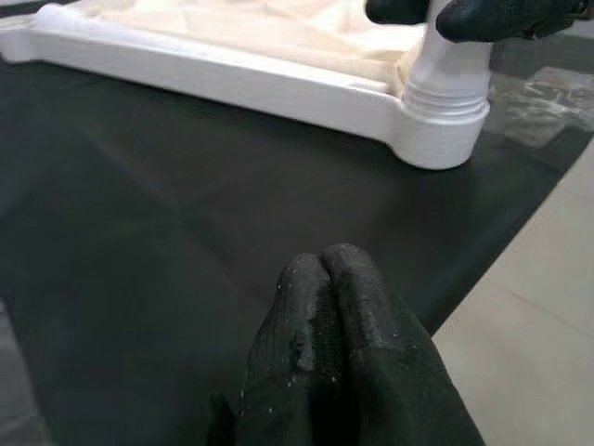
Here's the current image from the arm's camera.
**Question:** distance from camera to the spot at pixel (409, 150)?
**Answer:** Roughly 28.3 cm.

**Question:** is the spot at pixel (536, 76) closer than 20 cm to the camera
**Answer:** Nope.

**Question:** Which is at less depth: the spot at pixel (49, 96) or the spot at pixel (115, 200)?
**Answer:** The spot at pixel (115, 200).

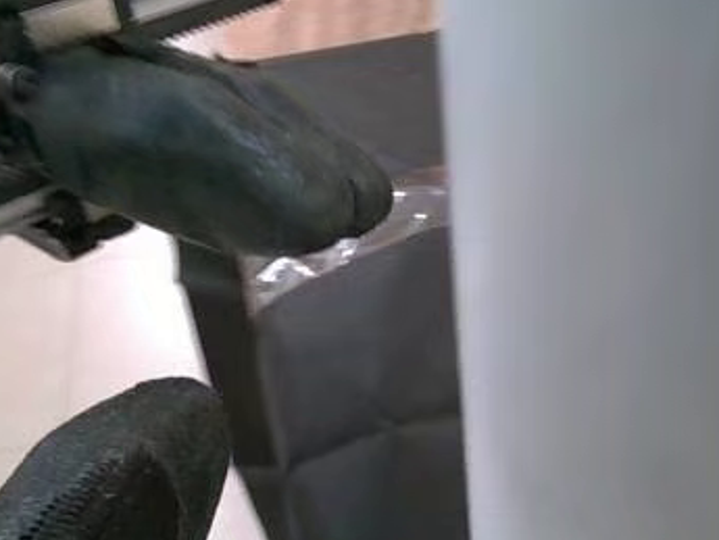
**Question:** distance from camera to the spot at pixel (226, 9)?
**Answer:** Roughly 18.7 cm.

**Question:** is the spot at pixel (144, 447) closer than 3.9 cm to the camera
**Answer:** Nope.

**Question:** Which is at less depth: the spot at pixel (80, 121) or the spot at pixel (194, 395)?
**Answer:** The spot at pixel (194, 395).

